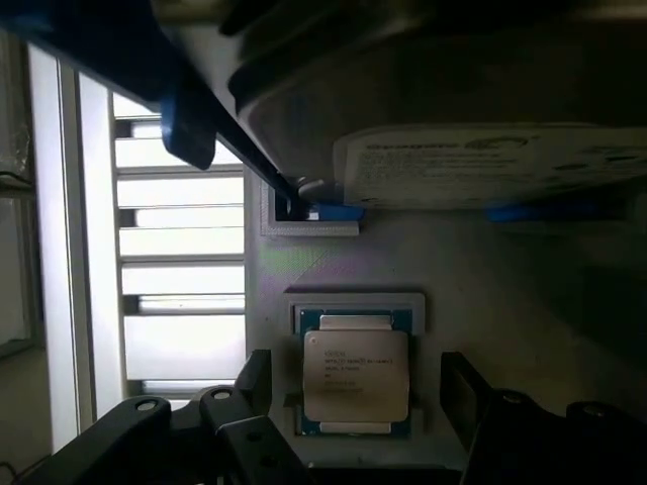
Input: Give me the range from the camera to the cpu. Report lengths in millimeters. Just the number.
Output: 158
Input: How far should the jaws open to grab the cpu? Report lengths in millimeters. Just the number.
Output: 42
